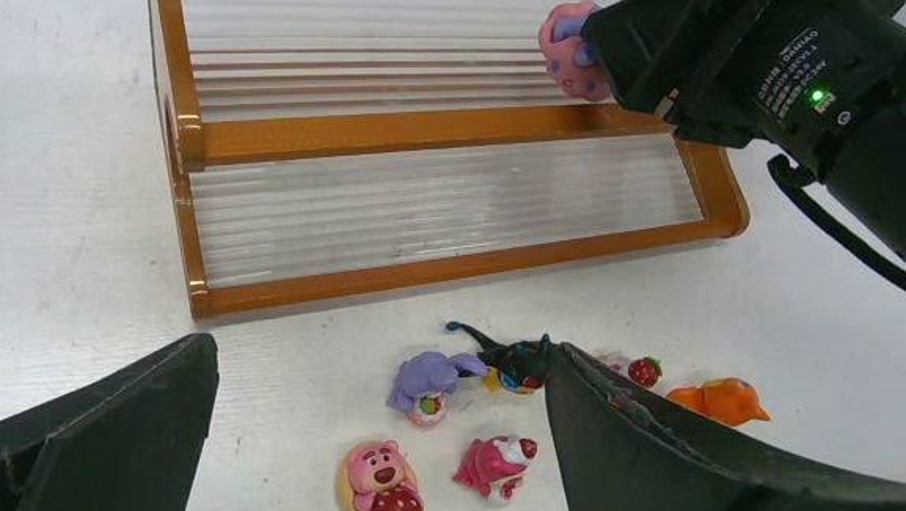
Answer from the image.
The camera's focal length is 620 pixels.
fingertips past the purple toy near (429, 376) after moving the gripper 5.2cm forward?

No

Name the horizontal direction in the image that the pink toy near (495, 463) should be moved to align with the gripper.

Left

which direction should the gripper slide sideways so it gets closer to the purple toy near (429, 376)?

Right

